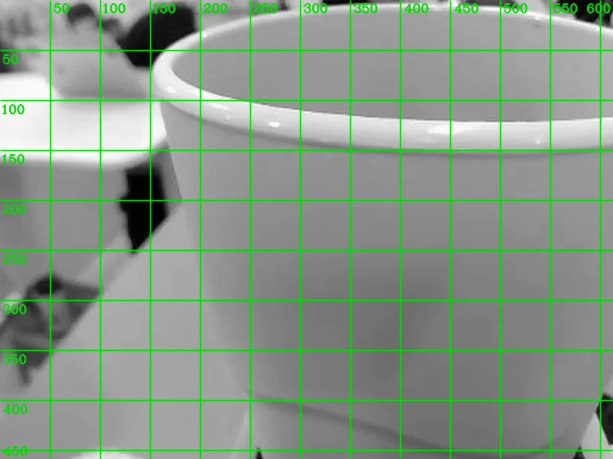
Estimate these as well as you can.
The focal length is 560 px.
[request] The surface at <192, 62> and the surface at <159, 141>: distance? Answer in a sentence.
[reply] distance from the surface at <192, 62> to the surface at <159, 141> is roughly 40.2 inches
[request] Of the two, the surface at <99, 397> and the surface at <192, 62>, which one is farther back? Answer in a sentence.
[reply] Comparing how far the surface at <99, 397> and the surface at <192, 62> are from the camera, the farther is the surface at <99, 397>.
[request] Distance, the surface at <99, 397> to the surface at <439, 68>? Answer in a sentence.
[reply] Taking depth into account, the surface at <99, 397> and the surface at <439, 68> are 18.5 inches apart.
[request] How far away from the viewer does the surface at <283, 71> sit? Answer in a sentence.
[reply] The distance from the camera to the surface at <283, 71> is 4.3 inches.
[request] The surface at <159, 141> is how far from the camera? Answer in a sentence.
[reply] Judging by eye, the surface at <159, 141> is 41.8 inches from the camera.
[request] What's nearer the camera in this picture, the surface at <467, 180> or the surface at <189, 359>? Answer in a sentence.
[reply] Weighing the surface at <467, 180> against the surface at <189, 359> for camera distance, the nearer is the surface at <467, 180>.
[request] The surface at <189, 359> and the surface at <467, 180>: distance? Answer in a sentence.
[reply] As the crow flies, the surface at <189, 359> to the surface at <467, 180> is 20.1 inches.
